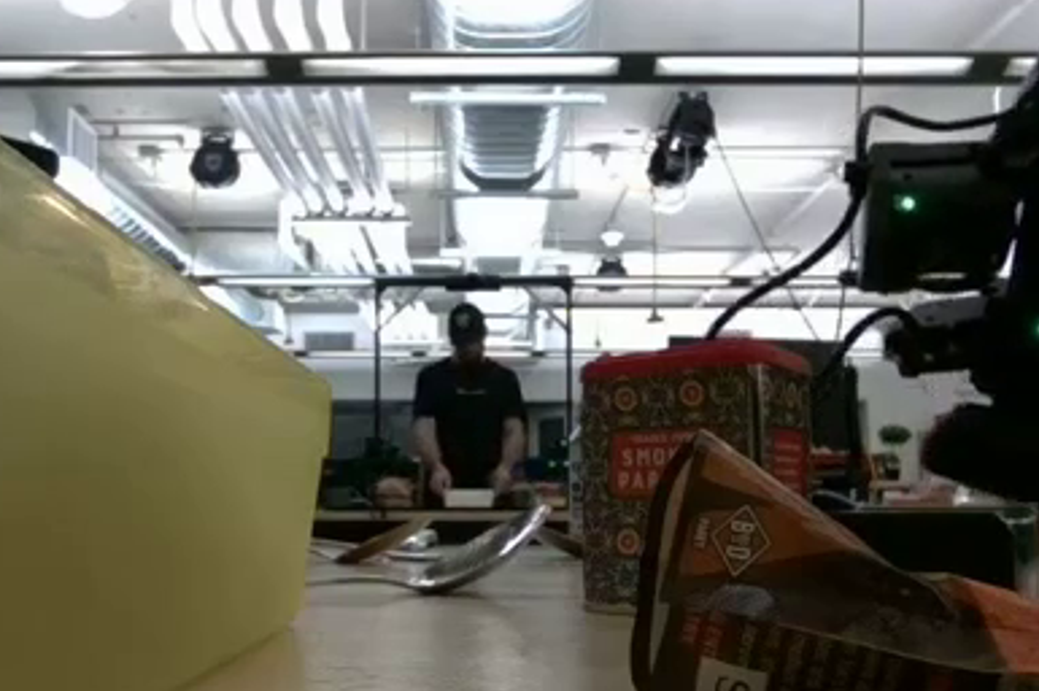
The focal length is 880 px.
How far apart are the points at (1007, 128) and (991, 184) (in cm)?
2.6
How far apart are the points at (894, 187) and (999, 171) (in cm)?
4.7
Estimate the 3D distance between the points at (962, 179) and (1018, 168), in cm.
3.8
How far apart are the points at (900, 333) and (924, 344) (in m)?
0.014
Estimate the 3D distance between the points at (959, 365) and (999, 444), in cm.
7.8
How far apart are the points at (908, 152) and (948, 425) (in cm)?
14.2
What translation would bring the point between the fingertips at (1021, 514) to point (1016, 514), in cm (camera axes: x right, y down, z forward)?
-0.6, -0.1, -0.4
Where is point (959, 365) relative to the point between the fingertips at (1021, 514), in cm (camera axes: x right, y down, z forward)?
-5.7, -8.7, -3.6
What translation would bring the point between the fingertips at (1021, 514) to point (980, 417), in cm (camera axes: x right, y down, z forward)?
-6.9, -5.9, -7.9
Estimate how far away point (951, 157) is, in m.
0.449
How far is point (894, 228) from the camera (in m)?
0.439
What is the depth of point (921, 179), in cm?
43.8
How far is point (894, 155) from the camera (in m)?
0.459
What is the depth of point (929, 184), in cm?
43.5
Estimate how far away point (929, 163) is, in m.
0.452
